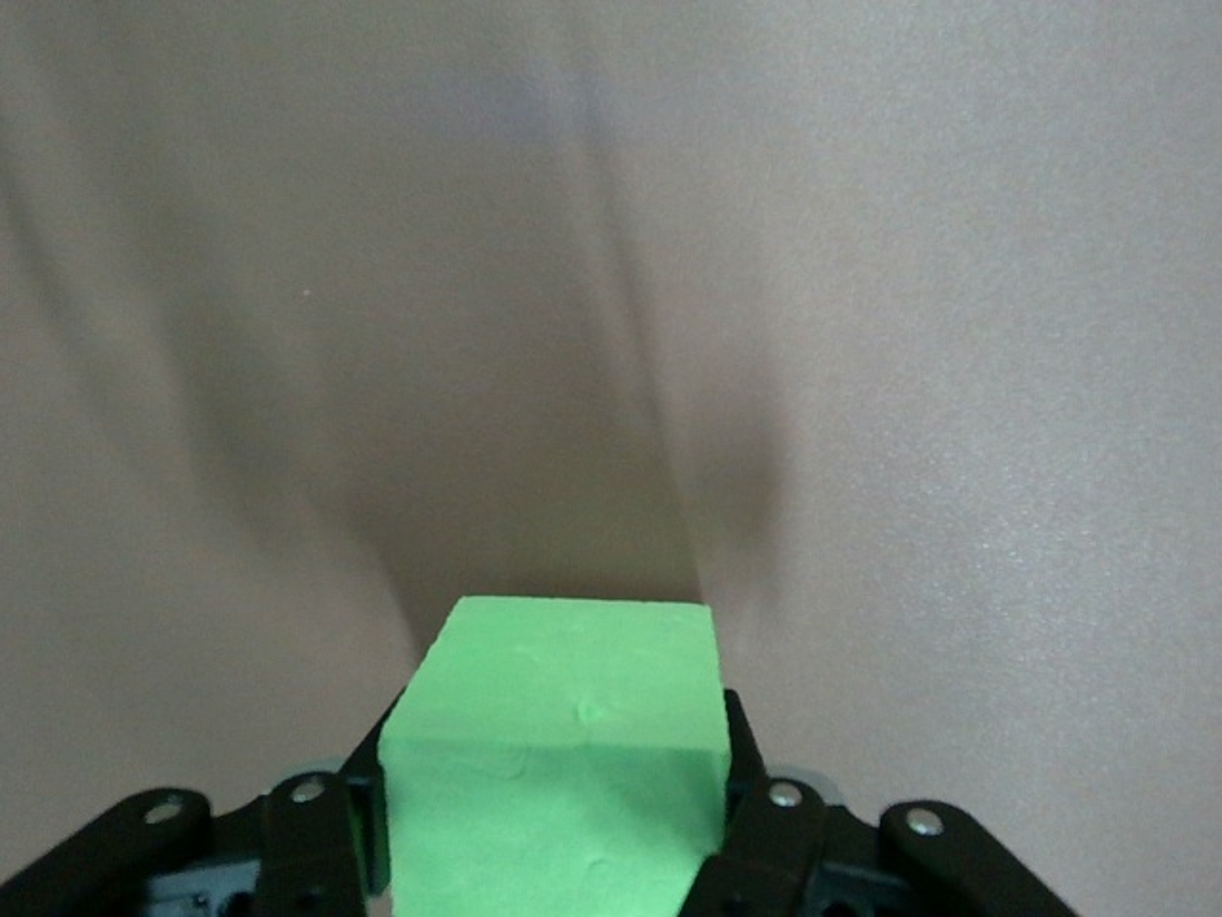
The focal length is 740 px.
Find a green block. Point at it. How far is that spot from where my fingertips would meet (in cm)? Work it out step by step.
Where the fingertips would meet: pixel (570, 746), depth ~ 16.4 cm
Green block: pixel (556, 757), depth ~ 11.9 cm
Ahead = object depth - fingertip depth = 11.9 - 16.4 = -4.5 cm
Right of the fingertips ~ 0.1 cm
Down from the fingertips ~ -1.5 cm
Straight-line distance = sqrt(ahead**2 + right**2 + down**2) = sqrt((-4.5)**2 + 0.1**2 + (-1.5)**2) = 4.7 cm
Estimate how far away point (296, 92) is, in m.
0.168
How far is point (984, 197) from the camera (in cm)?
14.7
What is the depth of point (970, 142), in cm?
14.5
